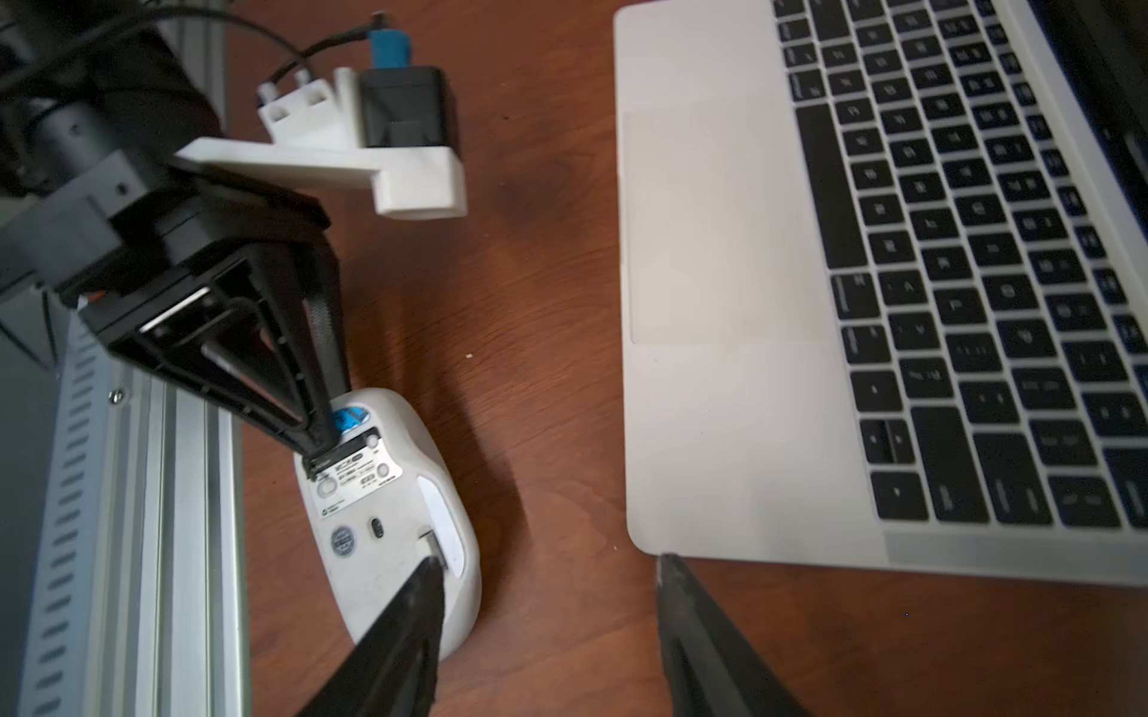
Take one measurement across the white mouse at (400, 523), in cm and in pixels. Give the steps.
Physical size ≈ 6.0 cm
Edges: (320, 552), (461, 503)
Size in pixels = √((461 - 320)² + (552 - 503)²) = 149 px
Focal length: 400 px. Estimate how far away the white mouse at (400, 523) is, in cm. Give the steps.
Distance = focal length · physical size / size in pixels = 400 · 6.0 / 149 = 16.1 cm
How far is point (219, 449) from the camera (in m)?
0.235
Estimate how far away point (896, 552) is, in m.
0.148
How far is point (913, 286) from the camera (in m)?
0.177
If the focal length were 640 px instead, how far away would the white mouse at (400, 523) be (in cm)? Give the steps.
Distance = focal length · physical size / size in pixels = 640 · 6.0 / 149 = 25.8 cm
